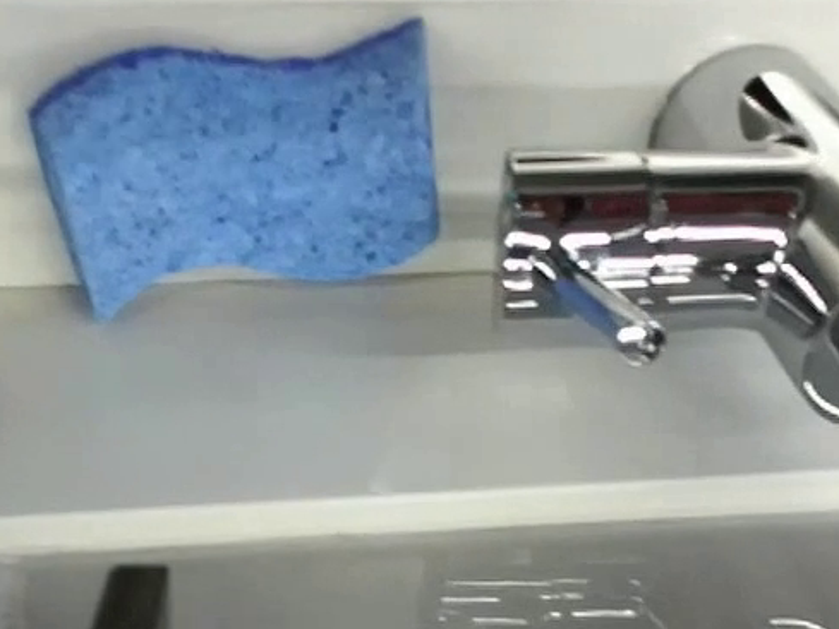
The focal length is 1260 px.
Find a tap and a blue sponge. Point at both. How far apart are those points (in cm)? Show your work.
Tap: at (764, 227), depth ≈ 31.4 cm
Blue sponge: at (230, 163), depth ≈ 34.9 cm
Offset in the image plane ≈ 13.6 cm
Depth offset = 34.9 - 31.4 = 3.5 cm
Total distance = √(offset in the image plane² + depth offset²) = √(13.6² + 3.5²) = 14.0 cm
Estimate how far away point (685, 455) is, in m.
0.347
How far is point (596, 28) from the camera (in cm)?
35.5
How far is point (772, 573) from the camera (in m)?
0.333
